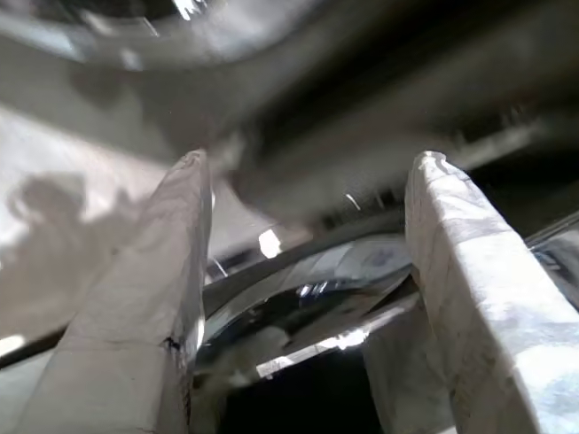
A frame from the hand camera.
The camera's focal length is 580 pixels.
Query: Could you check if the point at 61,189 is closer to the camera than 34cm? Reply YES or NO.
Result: NO
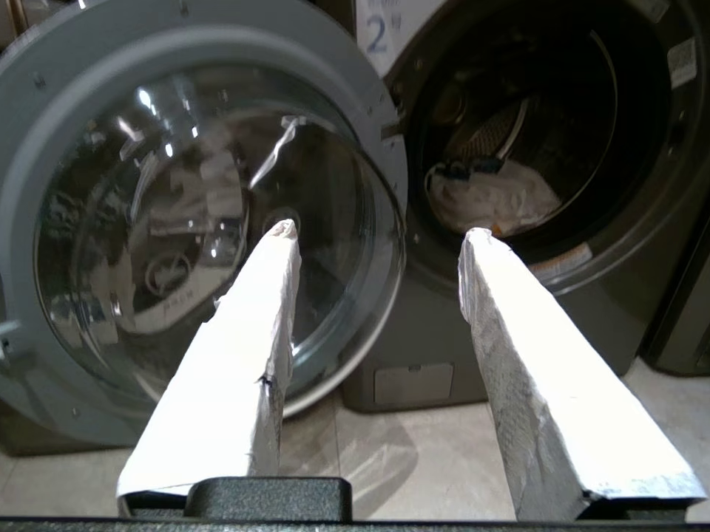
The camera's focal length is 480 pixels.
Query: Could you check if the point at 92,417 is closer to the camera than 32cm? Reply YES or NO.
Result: NO
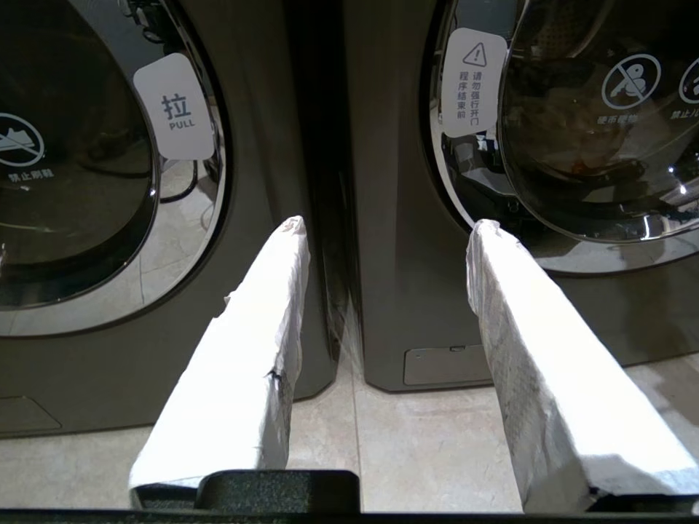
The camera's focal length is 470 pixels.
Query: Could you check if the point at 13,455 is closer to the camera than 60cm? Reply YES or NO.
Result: NO
